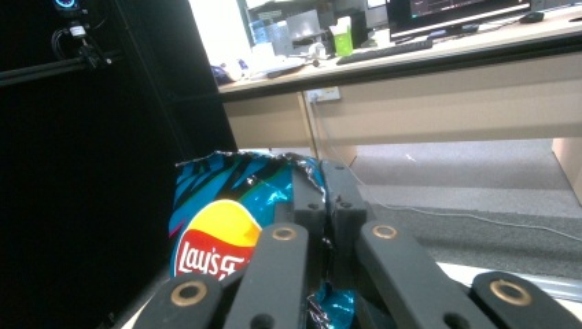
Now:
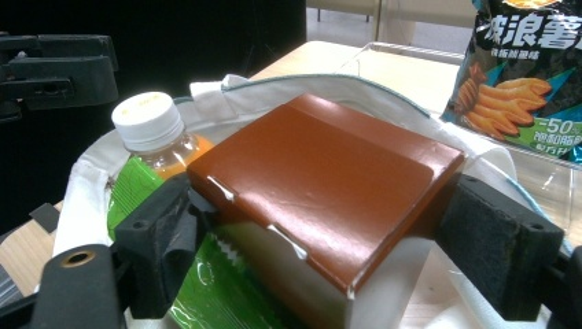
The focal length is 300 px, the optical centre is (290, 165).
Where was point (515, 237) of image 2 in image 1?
on the gripper
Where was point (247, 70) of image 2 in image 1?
hidden
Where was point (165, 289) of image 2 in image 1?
on the gripper
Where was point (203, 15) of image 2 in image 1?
[138, 189]
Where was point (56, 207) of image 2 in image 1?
out of view
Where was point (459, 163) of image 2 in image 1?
moved
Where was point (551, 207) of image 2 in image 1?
out of view
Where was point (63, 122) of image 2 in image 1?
out of view
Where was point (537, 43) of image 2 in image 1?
out of view
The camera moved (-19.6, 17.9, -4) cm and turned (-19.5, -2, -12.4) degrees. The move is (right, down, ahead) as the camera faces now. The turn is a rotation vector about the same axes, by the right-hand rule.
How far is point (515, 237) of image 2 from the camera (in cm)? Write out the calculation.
Same point in image 1: it moves with the camera, so can't triangulate
Depth by eye ~ 6.6 cm
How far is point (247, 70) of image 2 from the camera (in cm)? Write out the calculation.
Same point in image 1: hidden, so can't triangulate
Depth by eye ~ 152.5 cm
